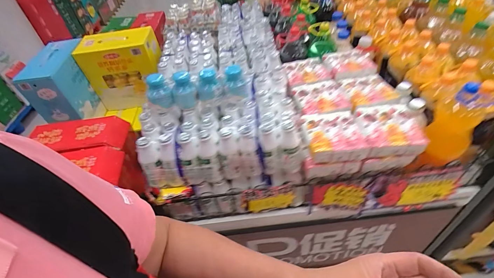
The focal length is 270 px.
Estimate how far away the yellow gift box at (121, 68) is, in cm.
109.9
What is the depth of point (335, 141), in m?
0.654
